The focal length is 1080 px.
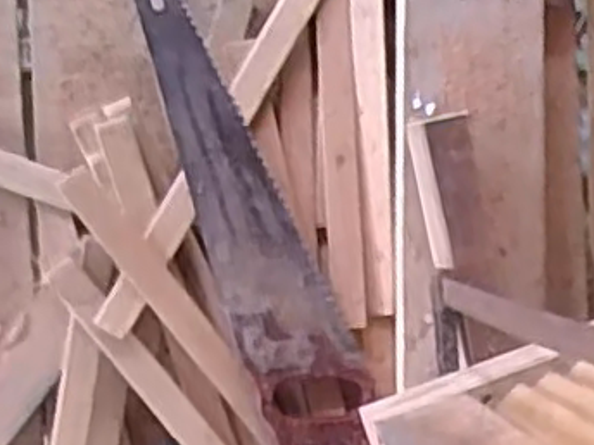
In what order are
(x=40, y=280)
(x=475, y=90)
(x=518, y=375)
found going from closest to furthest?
(x=518, y=375) → (x=475, y=90) → (x=40, y=280)

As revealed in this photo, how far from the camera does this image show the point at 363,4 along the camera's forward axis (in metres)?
0.973

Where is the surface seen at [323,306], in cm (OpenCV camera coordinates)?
(2.4, 7.5, 96.7)

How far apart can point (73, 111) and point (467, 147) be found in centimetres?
36.7

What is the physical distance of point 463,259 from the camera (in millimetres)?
850

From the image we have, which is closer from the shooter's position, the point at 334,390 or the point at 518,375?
the point at 518,375

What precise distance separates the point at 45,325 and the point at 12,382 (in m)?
0.059

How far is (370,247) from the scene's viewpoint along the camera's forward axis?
3.201ft

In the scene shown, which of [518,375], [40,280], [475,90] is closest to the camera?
[518,375]

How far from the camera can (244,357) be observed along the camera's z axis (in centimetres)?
94.8

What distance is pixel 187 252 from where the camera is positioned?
964 mm

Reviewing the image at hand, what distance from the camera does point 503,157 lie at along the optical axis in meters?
0.903

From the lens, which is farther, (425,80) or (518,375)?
(425,80)

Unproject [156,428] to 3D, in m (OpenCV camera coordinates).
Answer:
(-0.127, 0.187, 0.983)

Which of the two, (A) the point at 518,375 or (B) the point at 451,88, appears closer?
(A) the point at 518,375

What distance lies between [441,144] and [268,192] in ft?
0.610

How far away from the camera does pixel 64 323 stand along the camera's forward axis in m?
0.965

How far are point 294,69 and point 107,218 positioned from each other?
0.697 ft

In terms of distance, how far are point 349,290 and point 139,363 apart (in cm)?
19.8

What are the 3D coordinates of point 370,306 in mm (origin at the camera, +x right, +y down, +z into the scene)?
(67, 76, 980)

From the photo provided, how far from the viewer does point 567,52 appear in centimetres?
100.2

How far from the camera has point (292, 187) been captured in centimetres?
97.3

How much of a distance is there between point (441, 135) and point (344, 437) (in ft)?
0.998
